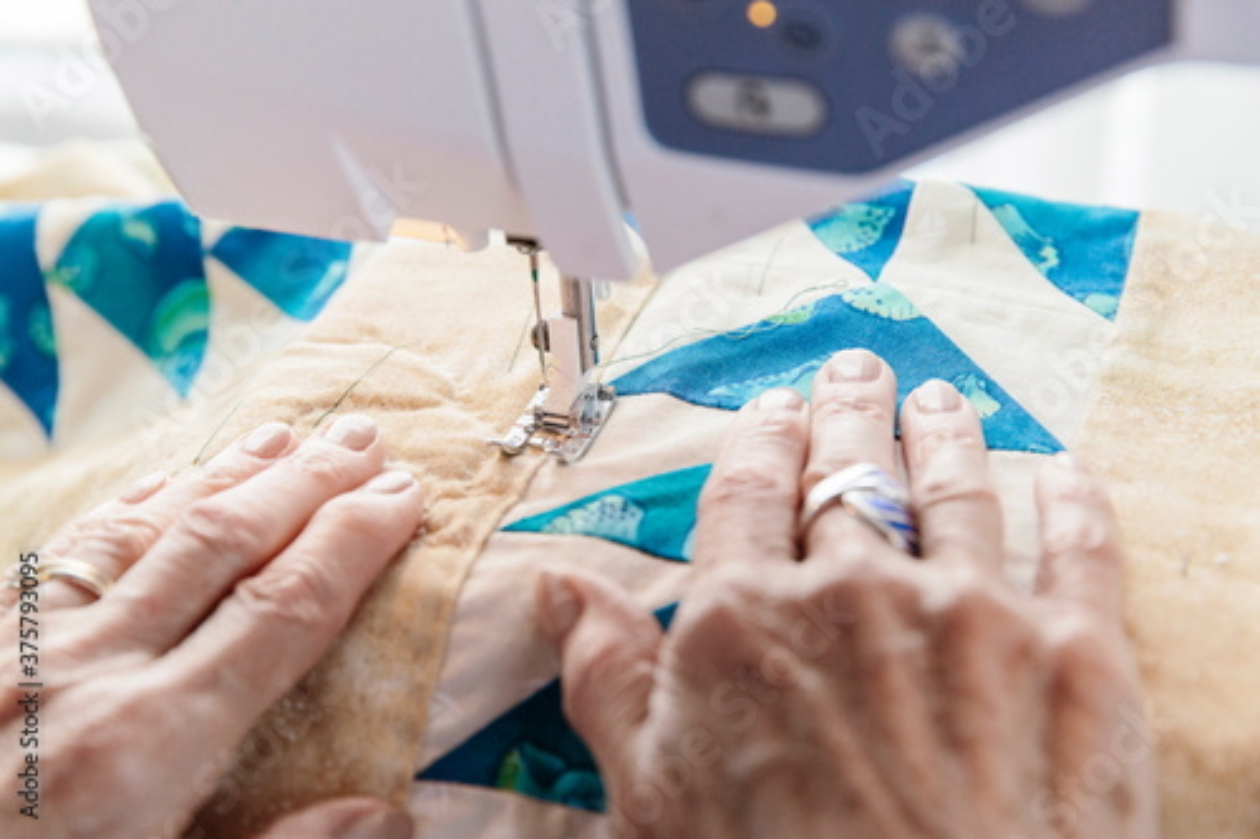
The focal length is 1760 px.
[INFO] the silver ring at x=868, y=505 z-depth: 0.311 m.
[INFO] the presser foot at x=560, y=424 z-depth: 0.354 m.
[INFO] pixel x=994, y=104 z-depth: 0.276 m.
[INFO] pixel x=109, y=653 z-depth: 0.312 m.
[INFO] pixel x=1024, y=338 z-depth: 0.376 m.
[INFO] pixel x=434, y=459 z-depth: 0.353 m.
